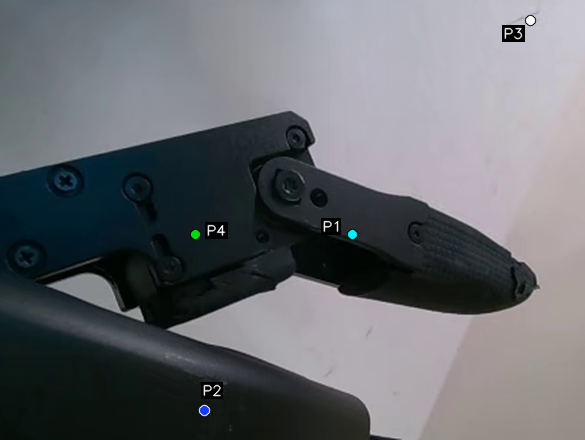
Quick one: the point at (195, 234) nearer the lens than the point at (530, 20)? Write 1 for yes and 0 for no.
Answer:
1
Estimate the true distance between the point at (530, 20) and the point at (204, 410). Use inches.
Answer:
Somewhere around 21.0 inches.
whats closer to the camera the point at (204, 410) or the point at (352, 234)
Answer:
That's the point at (204, 410).
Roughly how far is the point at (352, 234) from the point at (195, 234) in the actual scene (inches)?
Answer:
1.0 inches or so.
